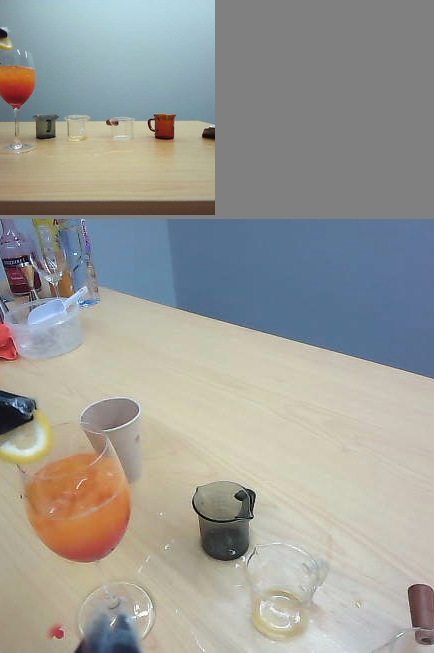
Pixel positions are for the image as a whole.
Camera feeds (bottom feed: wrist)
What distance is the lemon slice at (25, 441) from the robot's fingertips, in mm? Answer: 248
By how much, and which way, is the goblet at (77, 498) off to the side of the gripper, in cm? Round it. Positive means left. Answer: 5
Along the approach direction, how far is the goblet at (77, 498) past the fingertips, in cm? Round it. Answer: 19
